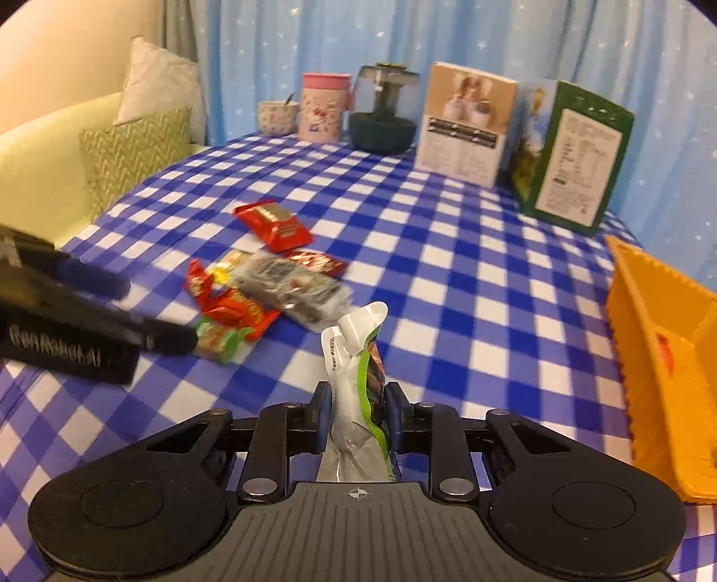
How far into the scene is the spot at pixel (141, 430), counting from the camera?
Answer: 0.154 meters
Is the spot at pixel (423, 185) more than 0.25 meters from where the picture was taken? Return a boolean.
Answer: true
Looking at this photo, what's the depth of the orange bin at pixel (645, 340)?
Answer: 0.163 meters
Farther one, the silver packet at pixel (354, 358) or the spot at pixel (286, 257)?
Answer: the spot at pixel (286, 257)
